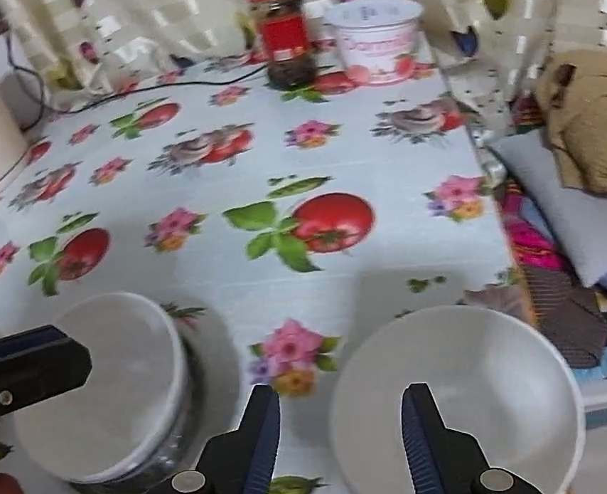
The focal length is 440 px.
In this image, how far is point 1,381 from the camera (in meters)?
0.112

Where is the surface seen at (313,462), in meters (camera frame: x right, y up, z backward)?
(0.004, -0.118, -0.220)

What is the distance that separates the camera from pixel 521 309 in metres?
0.247

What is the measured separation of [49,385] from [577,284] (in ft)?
2.081

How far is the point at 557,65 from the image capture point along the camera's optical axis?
0.520 m

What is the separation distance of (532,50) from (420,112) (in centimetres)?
29.5

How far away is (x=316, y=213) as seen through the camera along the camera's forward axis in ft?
1.162

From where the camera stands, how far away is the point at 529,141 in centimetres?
58.5

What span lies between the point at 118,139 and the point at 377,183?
0.373 m

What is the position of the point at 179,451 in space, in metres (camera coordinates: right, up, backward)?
(-0.067, -0.105, -0.204)

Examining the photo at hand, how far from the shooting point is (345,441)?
0.170 meters

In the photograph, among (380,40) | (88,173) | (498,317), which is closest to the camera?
(498,317)

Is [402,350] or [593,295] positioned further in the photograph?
[593,295]

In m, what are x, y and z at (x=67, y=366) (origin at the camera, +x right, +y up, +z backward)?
(-0.085, -0.040, -0.135)

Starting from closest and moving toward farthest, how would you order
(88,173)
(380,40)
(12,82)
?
(380,40) → (88,173) → (12,82)

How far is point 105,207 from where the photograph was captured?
1.429 feet

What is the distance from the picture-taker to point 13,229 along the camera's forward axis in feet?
1.520

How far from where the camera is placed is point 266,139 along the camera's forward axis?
45.3 cm

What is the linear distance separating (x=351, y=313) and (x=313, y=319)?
0.025m

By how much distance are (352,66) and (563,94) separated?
28.9 cm

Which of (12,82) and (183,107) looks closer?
(183,107)

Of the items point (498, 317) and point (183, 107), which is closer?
point (498, 317)

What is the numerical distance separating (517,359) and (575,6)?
62.6 centimetres
